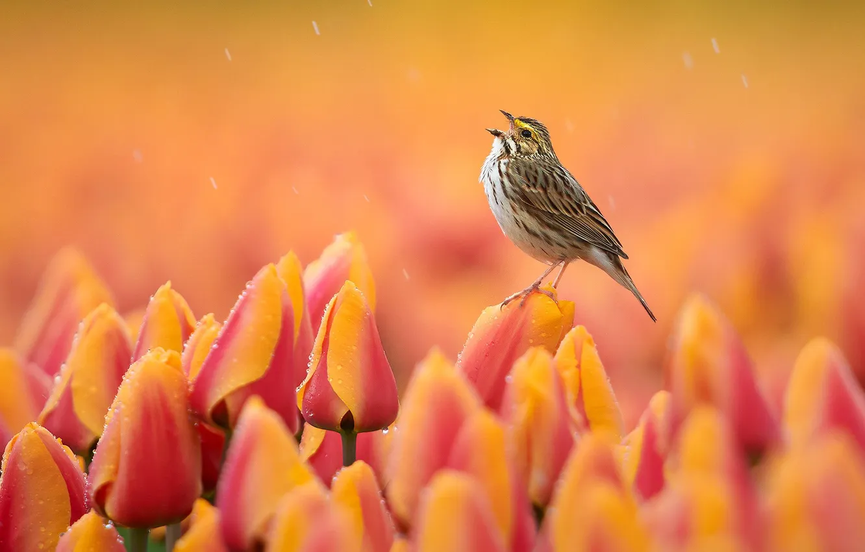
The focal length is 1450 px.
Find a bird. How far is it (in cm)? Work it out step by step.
Location: (547, 208)
Edge pixels: (490, 129), (653, 321)
Size in the image = √((653 - 490)² + (321 - 129)²) = 252 px
True size ≈ 13.0 cm
Depth = focal length · true size / size in the image = 1450 · 13.0 / 252 = 74.8 cm
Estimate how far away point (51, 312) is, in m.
0.431
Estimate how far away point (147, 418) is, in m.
0.361
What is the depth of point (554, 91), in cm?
94.2
